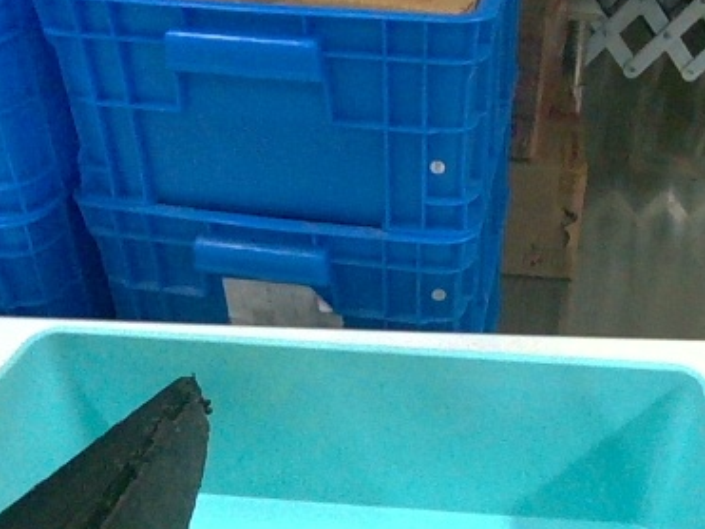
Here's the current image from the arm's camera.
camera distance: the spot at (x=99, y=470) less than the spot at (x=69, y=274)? Yes.
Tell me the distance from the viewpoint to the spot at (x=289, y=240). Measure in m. Approximately 0.576m.
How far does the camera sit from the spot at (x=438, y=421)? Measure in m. Approximately 0.368m.
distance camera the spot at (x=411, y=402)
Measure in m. Approximately 0.365m.
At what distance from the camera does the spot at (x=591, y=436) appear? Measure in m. Approximately 0.356m.
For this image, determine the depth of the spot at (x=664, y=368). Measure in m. Approximately 0.332m.
